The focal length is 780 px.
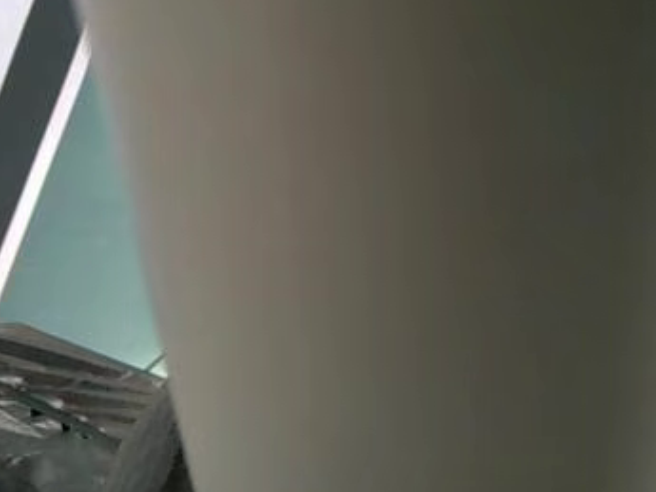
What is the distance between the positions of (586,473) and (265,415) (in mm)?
26

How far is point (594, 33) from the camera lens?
0.049m

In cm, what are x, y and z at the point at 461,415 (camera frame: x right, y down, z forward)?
(1.0, 1.3, 6.1)

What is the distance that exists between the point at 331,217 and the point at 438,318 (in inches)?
0.44

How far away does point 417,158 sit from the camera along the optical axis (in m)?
0.054

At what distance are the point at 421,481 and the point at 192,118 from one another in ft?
0.112

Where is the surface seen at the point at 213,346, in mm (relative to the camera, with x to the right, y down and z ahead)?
(-10, 8, 66)

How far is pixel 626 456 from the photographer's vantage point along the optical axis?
6.3 cm

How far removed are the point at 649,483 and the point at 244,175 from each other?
0.041 metres

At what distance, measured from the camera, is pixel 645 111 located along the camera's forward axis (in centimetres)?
5.2

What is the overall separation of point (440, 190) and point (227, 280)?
0.019 meters

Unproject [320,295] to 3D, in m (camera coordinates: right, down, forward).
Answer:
(-0.001, 0.004, 0.059)

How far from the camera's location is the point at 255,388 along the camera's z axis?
65 millimetres

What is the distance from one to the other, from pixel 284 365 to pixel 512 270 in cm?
2.0

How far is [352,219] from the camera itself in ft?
0.185

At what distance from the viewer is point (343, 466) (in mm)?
65

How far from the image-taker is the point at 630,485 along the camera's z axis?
0.064 metres

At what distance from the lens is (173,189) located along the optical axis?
63 mm
